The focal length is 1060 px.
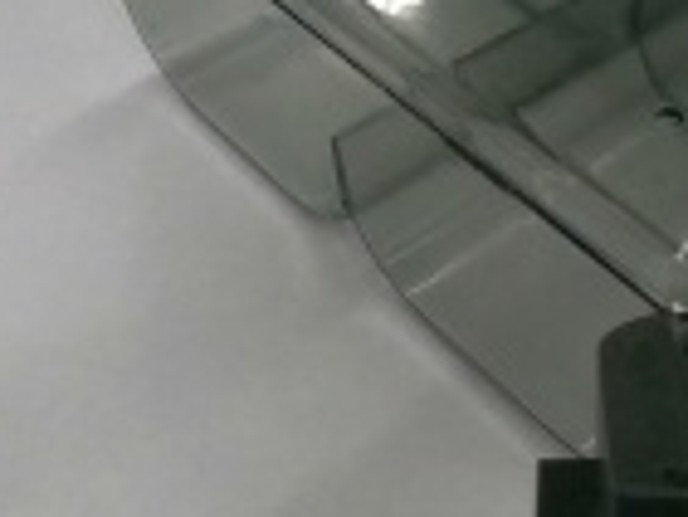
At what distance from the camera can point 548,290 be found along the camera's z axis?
4.73 inches

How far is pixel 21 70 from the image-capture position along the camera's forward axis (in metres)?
0.207

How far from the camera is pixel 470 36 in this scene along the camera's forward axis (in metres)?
0.199

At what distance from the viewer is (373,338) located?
0.525ft

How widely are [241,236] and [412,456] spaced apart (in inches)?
1.93

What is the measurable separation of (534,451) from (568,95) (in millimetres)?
64

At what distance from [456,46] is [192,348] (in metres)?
0.075

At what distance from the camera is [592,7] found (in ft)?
0.546

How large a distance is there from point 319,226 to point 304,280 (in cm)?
1.1

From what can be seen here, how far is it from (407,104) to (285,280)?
0.052 meters

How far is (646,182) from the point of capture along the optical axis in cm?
16.9

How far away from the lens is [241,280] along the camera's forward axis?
0.558 ft

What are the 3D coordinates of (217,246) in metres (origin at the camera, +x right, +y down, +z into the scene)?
(-0.019, -0.002, 0.175)

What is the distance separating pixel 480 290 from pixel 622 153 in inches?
2.05

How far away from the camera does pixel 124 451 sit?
15.3cm

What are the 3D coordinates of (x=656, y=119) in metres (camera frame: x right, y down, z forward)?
(0.053, -0.024, 0.177)

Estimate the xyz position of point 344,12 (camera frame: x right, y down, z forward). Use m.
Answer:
(0.001, -0.029, 0.133)

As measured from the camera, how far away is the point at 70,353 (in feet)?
0.541
